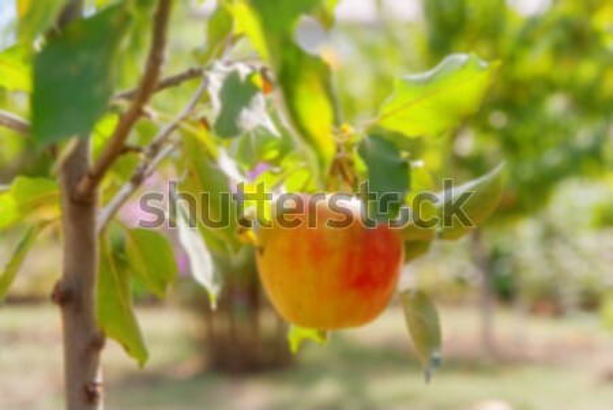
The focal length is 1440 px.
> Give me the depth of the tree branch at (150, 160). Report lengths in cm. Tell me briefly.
About 75.4 centimetres.
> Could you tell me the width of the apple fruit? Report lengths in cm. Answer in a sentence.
That'd be about 8.0 centimetres.
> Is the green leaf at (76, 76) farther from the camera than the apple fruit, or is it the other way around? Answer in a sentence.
That would be the apple fruit.
